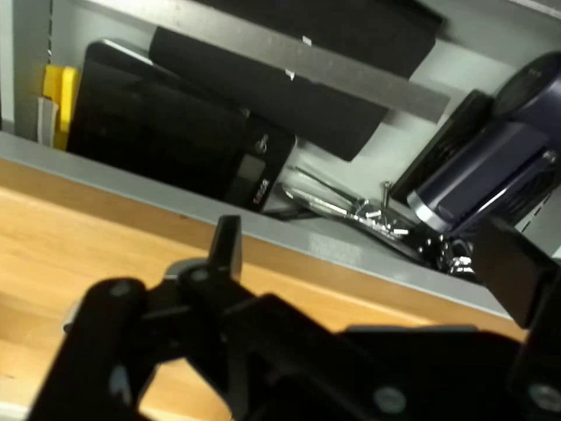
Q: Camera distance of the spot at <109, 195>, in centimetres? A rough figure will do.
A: 31 cm
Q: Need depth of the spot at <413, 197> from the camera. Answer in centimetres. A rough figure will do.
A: 37 cm
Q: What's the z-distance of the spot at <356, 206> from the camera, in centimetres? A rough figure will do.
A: 40 cm
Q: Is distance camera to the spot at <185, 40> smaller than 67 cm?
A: Yep
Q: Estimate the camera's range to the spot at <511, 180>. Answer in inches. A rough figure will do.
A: 14 in
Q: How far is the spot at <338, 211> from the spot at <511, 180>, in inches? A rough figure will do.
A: 6 in
